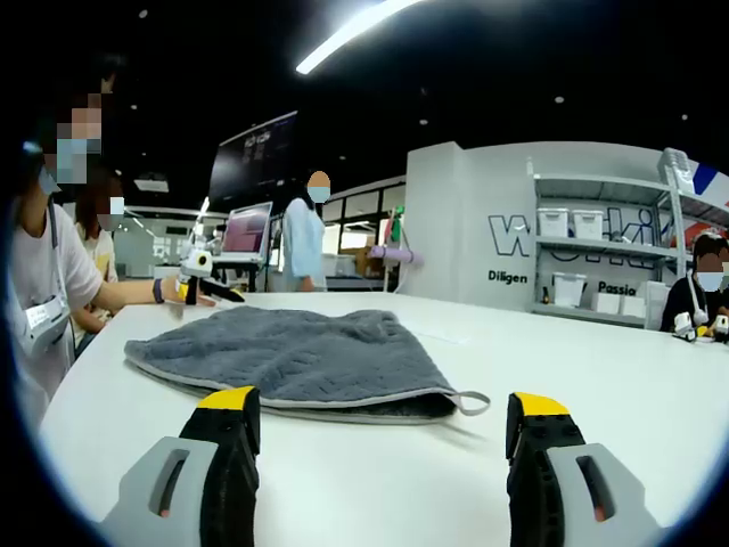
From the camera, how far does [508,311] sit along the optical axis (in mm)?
884

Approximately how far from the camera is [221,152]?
0.927m

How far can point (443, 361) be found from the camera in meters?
0.315

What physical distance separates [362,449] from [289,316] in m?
0.332

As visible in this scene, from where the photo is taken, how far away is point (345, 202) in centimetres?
487.6

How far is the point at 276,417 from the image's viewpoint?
153mm

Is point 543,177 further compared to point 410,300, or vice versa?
point 543,177

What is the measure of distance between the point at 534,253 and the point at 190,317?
2118 mm

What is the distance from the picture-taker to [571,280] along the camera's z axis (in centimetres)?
159.0

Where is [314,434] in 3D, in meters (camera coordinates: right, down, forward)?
(-0.045, 0.105, 0.142)

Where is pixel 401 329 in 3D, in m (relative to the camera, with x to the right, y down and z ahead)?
(0.032, 0.065, 0.348)

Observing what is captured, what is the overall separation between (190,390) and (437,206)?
296.6 centimetres

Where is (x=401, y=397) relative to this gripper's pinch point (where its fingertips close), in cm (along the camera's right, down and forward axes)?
(0.6, 3.3, 4.9)

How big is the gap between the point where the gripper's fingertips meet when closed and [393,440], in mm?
56

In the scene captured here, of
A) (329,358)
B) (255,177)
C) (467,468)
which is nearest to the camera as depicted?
(467,468)

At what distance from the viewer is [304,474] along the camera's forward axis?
10.0cm

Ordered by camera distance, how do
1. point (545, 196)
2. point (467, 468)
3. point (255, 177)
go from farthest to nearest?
point (545, 196) → point (255, 177) → point (467, 468)

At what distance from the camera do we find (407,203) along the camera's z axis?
3031mm

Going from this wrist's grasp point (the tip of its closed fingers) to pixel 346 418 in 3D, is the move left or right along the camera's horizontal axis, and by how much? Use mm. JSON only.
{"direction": "left", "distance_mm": 36}

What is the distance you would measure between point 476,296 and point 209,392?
278.0 cm

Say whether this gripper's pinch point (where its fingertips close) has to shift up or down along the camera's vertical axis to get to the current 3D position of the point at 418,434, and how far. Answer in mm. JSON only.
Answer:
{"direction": "down", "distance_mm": 55}

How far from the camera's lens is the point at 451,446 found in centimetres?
13.7

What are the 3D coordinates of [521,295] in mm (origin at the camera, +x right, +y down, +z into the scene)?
(1541, 111, 2311)

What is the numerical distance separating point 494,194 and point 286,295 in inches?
101.86

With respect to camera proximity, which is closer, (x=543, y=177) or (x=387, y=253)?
(x=543, y=177)

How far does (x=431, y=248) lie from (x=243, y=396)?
2.875 meters

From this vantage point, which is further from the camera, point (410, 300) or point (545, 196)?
point (545, 196)
